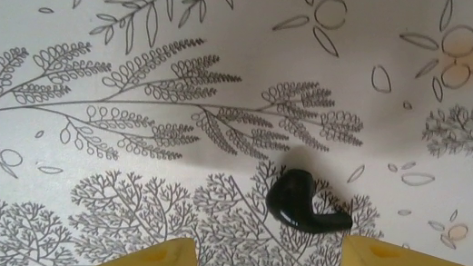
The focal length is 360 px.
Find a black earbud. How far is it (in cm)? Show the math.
Pixel: (290, 197)
Edge pixels: (277, 180), (329, 232)
Apparent span = √((329 - 277)² + (232 - 180)²) = 74 px
Real span ≈ 2.3 cm
Distance = focal length × real span / apparent span = 360 × 2.3 / 74 = 11.2 cm
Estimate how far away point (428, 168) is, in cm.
11.4
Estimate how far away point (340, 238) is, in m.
0.125
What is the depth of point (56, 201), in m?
0.109
